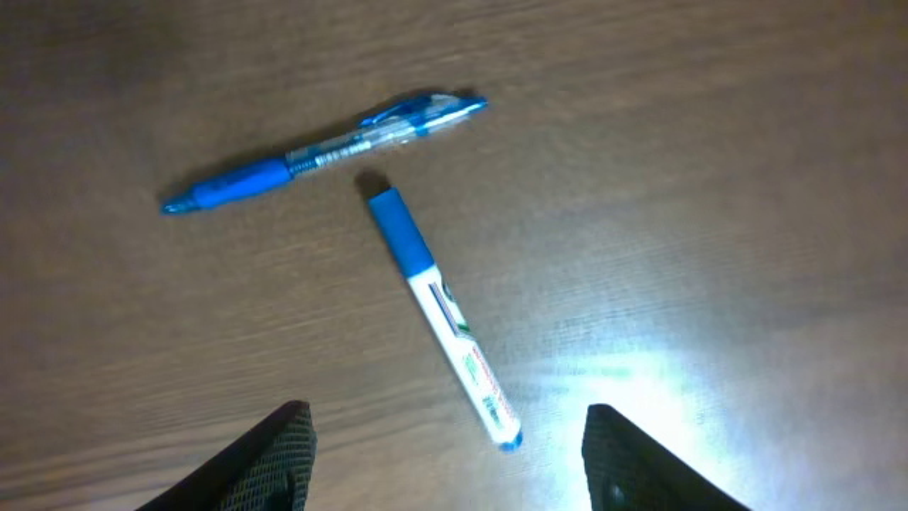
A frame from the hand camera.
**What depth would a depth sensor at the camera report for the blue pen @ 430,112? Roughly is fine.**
8 inches

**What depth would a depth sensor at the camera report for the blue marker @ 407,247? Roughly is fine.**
8 inches

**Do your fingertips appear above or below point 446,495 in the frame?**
above

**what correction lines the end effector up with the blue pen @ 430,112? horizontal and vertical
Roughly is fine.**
left by 0 inches / up by 2 inches

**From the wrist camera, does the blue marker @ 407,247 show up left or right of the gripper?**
left

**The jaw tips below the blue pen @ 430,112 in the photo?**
yes

